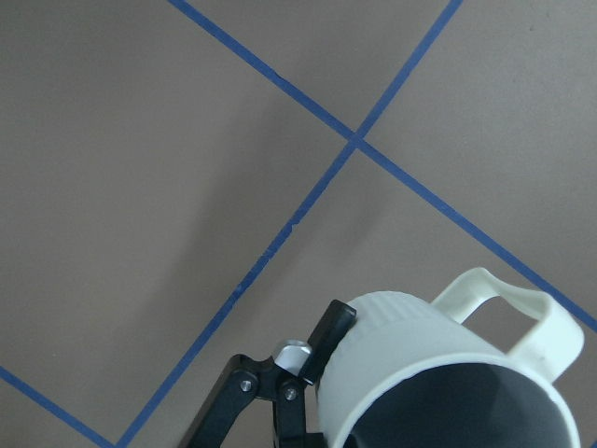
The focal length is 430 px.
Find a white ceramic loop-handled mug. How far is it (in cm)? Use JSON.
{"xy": [401, 377], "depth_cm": 15.7}
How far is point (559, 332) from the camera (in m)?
0.188
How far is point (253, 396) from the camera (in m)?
0.194
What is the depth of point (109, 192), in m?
0.418
